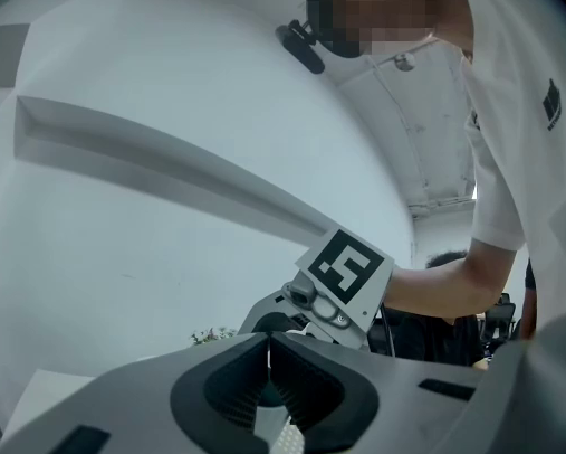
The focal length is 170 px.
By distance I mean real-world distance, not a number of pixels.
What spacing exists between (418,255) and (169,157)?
4.839m

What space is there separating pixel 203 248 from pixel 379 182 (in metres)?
2.050

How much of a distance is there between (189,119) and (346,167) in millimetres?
1120

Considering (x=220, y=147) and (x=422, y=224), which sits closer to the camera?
(x=220, y=147)

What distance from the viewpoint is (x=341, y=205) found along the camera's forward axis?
1073 mm

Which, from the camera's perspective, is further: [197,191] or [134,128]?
[197,191]

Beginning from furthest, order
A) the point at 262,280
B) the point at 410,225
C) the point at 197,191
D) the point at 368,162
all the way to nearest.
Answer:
the point at 410,225, the point at 368,162, the point at 262,280, the point at 197,191

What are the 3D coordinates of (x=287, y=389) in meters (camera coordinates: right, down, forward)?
(0.004, 0.097, 0.075)

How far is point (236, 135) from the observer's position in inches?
23.68

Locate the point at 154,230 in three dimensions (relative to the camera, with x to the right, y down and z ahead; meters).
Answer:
(-0.448, 0.005, 0.499)

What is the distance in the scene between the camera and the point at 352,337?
140 millimetres

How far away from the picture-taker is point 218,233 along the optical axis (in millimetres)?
657

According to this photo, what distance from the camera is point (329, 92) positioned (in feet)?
4.633

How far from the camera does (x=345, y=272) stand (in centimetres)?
14.5

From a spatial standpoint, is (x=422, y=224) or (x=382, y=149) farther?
(x=422, y=224)

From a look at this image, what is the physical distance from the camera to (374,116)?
194.8cm

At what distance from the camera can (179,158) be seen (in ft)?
1.772

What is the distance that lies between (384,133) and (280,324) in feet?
9.463

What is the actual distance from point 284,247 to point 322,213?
0.275 m

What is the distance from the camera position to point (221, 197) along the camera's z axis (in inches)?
27.12

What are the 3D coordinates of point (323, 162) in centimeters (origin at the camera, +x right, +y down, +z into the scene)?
(24.7, -39.5, 100.7)

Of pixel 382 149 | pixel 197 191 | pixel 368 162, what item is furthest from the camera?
pixel 382 149

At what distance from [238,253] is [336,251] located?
60.4 centimetres
